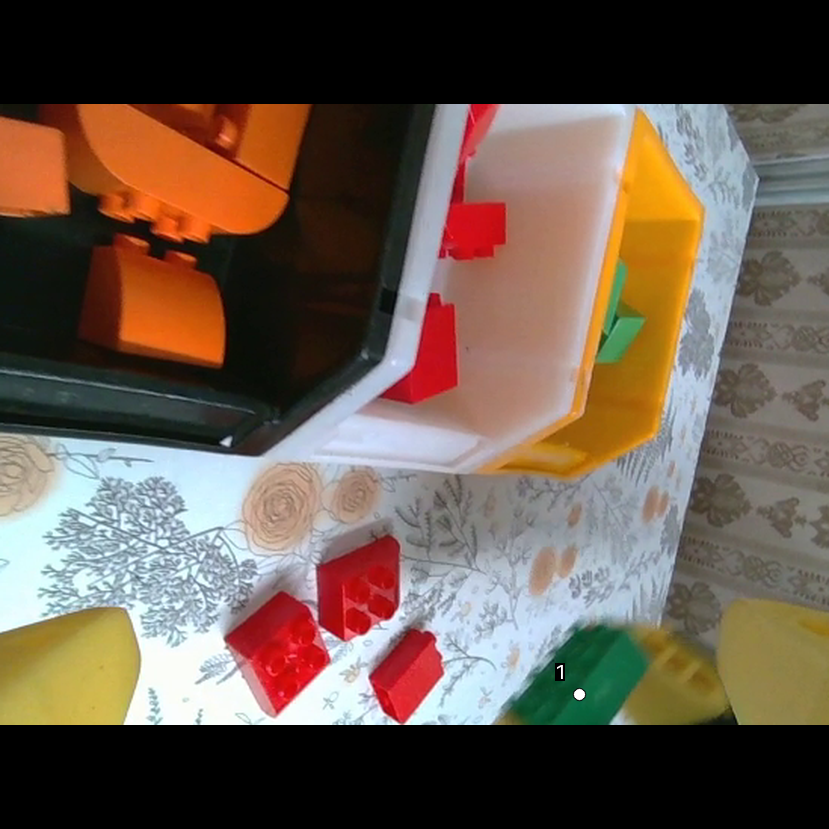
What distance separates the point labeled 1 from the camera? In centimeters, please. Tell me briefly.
Maybe 22.5cm.
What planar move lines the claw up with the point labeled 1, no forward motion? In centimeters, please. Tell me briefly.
6.1cm to the right and 12.3cm down in the tool frame.
